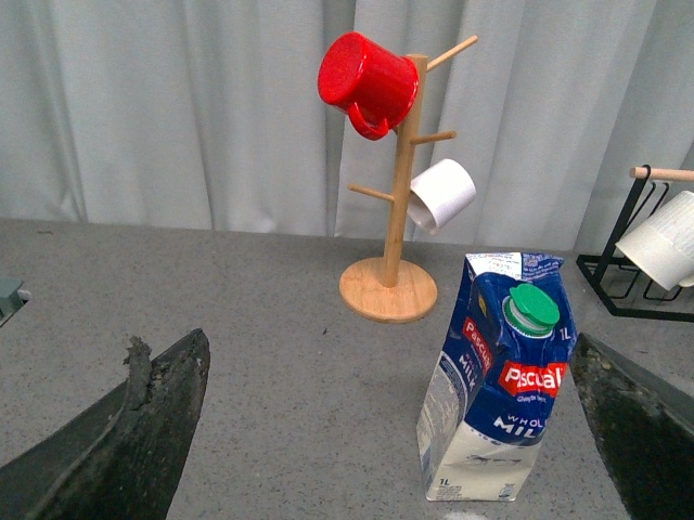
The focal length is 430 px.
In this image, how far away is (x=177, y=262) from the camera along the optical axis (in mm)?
616

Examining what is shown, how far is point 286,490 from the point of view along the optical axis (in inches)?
13.94

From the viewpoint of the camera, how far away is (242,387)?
0.439 metres

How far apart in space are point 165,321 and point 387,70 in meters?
0.371

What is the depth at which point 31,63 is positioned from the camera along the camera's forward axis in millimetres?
584

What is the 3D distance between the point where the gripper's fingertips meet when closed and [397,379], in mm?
374

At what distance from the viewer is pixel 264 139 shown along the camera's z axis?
24.36 inches

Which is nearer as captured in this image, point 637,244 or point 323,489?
point 323,489

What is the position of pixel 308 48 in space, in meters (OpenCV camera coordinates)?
(-0.048, -0.278, 0.548)

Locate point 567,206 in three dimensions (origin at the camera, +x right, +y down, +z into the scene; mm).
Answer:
(343, -94, 667)

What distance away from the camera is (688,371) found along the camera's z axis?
498 millimetres

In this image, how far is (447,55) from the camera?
1.421 ft

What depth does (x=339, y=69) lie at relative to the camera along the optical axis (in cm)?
38.9

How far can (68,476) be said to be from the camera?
0.058m

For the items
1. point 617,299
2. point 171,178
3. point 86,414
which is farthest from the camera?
point 171,178

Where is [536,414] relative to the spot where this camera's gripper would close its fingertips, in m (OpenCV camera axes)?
(0.104, 0.070, 0.156)

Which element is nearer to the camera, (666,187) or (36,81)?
(666,187)

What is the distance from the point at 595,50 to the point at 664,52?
0.099 metres

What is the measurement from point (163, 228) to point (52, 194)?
18.0cm

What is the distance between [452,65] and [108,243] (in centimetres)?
54.9

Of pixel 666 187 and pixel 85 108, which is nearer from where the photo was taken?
pixel 666 187

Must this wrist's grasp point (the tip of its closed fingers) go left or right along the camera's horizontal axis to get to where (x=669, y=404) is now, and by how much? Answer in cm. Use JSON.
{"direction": "right", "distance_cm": 4.5}

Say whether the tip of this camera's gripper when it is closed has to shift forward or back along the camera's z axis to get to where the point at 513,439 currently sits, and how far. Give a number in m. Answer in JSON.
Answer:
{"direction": "forward", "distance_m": 0.172}

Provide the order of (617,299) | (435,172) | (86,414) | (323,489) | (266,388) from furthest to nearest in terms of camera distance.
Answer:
(617,299) → (435,172) → (266,388) → (323,489) → (86,414)

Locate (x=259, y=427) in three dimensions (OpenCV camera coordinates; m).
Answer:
(-0.080, 0.149, 0.402)

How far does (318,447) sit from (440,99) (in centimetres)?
46.3

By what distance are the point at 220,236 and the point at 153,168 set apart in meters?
0.140
